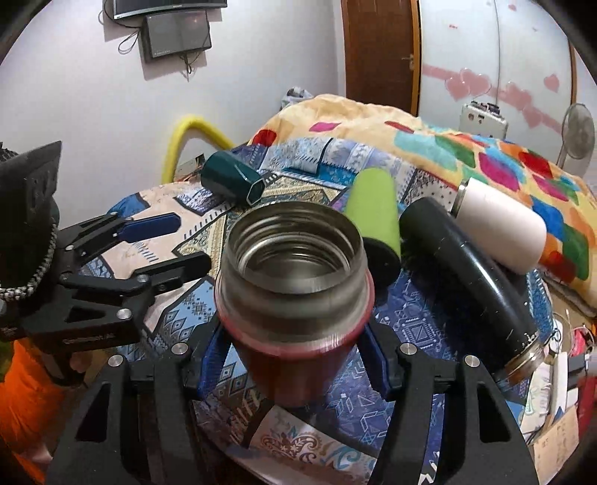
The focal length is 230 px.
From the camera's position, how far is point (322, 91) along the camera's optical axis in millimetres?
2032

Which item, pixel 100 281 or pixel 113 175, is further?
pixel 113 175

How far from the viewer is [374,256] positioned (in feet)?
0.572

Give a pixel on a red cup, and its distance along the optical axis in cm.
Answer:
(294,335), 7.3 cm

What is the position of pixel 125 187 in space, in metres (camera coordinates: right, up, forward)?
(-0.867, 0.316, 0.947)

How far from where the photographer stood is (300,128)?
662mm

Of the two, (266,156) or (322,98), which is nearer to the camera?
(266,156)

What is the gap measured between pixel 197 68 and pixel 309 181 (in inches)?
48.13

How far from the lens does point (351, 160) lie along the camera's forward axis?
1.623 feet

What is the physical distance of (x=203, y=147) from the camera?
4.140 ft

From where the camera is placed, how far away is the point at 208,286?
22.9 cm

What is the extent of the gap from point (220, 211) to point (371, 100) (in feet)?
8.751

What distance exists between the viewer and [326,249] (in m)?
0.098

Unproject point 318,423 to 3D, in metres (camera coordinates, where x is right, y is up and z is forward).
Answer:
(0.019, -0.122, 0.125)

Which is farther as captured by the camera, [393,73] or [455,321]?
[393,73]

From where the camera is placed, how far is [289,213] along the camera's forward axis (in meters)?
0.094

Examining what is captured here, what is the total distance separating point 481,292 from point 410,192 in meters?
0.386

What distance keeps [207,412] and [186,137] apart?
135.1cm
